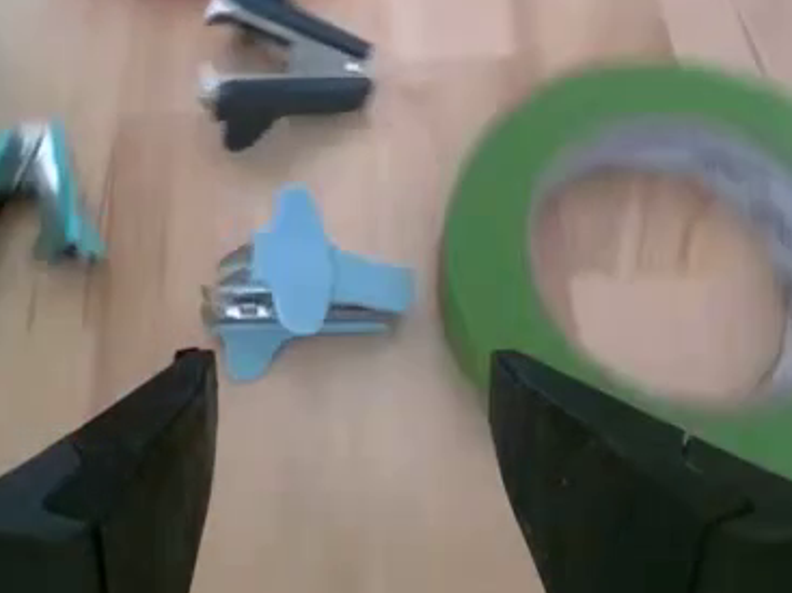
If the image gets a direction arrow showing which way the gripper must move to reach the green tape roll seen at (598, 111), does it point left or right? Right
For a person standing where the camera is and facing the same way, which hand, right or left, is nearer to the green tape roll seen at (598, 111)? Right
